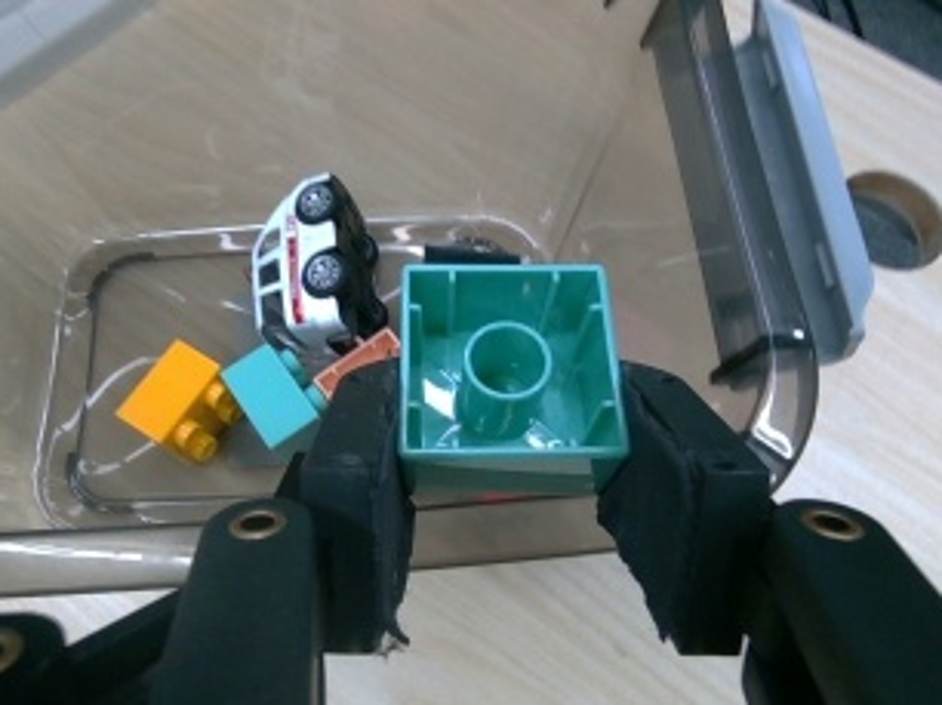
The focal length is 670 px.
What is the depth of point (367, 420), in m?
0.081
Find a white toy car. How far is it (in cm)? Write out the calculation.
Location: (321, 309)
Edge pixels: (310, 181), (324, 346)
Apparent span = √((324 - 310)² + (346 - 181)²) = 166 px
Physical span ≈ 5.9 cm
Depth = focal length × physical span / apparent span = 670 × 5.9 / 166 = 23.8 cm
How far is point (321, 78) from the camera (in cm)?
24.4
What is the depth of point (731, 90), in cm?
15.1
